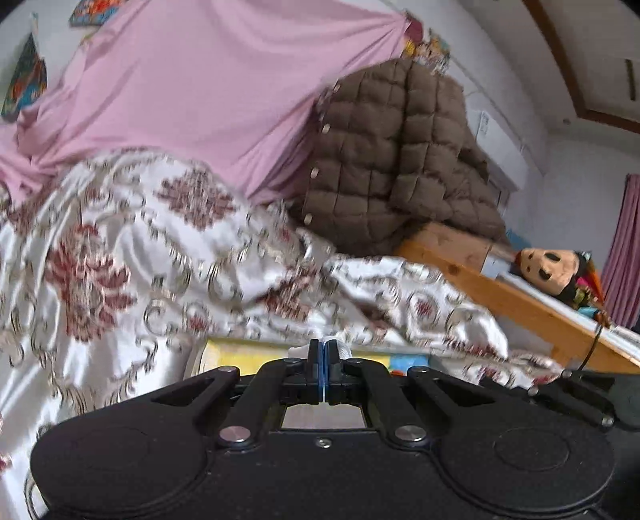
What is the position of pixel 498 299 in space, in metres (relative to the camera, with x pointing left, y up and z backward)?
(-0.354, -0.047, -0.540)

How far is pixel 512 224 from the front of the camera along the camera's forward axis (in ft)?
7.182

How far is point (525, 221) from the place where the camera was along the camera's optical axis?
230.5 cm

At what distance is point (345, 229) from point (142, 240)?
19.67 inches

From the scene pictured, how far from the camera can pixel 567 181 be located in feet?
6.829

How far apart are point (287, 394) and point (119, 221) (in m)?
0.448

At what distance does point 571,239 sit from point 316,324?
2.758m

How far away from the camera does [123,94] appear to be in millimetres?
598

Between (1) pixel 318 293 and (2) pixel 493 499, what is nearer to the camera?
(2) pixel 493 499

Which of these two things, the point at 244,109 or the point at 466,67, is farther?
the point at 466,67

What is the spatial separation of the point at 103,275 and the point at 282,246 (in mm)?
353

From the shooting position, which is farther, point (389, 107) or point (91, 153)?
point (389, 107)

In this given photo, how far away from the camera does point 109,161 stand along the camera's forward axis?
0.471 metres

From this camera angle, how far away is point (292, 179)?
39.39 inches

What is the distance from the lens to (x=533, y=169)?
2.131 meters

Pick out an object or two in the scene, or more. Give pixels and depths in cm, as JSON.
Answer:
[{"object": "white satin bedspread", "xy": [132, 248], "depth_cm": 38.3}, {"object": "brown quilted jacket", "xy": [400, 160], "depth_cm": 73.6}, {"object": "plush doll", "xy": [548, 268], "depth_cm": 57.3}, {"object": "pink sheet", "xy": [200, 80], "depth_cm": 71.7}]

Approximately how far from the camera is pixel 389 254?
0.775 metres

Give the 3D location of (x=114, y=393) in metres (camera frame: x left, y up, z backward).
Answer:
(0.223, -0.123, -0.240)
